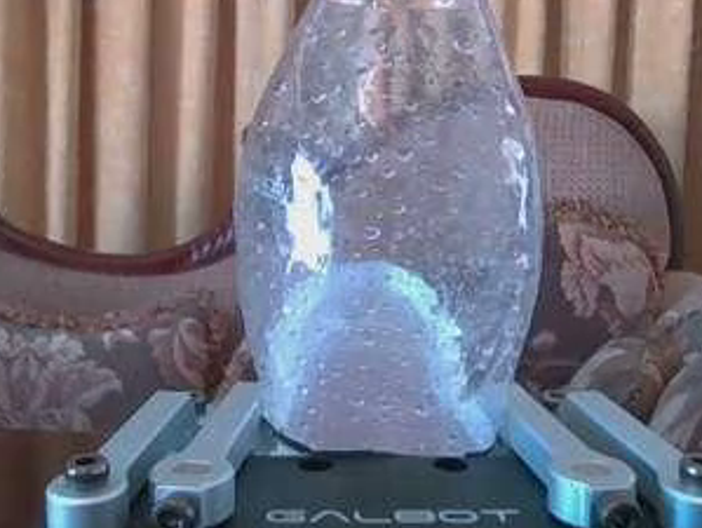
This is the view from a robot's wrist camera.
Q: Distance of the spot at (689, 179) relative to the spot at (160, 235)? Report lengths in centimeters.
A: ~132.3 cm
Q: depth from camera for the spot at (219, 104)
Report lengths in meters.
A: Roughly 2.255 m from the viewpoint.
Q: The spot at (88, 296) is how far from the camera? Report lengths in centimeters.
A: Somewhere near 167.9 cm.
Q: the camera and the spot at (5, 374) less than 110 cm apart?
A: no
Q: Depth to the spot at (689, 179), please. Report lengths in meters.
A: It's 2.300 m away.
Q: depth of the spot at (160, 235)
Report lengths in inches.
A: Approximately 90.5 in.
